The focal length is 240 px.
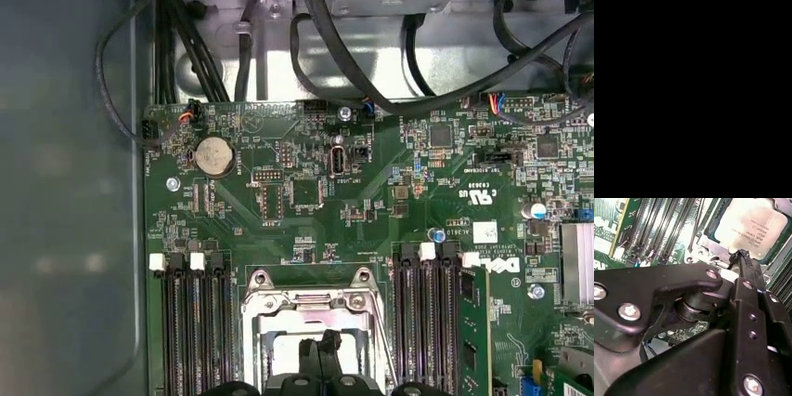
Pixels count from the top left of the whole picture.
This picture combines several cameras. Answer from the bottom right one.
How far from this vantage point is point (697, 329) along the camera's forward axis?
244 millimetres

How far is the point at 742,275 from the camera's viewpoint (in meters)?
0.138

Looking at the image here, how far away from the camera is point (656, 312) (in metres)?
0.103

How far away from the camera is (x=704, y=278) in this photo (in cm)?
11.0

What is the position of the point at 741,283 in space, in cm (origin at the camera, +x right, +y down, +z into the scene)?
(2.5, -0.7, 12.1)

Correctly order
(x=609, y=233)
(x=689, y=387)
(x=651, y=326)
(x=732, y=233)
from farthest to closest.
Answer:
1. (x=609, y=233)
2. (x=732, y=233)
3. (x=651, y=326)
4. (x=689, y=387)

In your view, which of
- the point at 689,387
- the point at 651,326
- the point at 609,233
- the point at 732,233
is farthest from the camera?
the point at 609,233

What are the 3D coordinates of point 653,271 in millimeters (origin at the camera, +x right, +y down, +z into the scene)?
(-16, -11, 101)

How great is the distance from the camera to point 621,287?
0.278 ft

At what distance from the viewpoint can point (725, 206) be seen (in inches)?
6.61

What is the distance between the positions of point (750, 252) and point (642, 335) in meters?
0.129

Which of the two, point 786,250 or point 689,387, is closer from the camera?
point 689,387

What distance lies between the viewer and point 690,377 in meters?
0.070

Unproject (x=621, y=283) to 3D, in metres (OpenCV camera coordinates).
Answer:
(-0.024, -0.005, 0.087)

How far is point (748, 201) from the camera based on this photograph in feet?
0.526

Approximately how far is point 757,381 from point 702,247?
0.135m

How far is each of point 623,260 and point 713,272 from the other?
112 millimetres

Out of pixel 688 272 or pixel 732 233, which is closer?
pixel 688 272

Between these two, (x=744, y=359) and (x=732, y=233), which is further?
(x=732, y=233)

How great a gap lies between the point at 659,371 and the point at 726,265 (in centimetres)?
13.8

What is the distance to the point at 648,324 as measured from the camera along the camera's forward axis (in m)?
0.079

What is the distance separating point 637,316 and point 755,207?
0.125 m

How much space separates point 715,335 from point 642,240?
0.125 metres
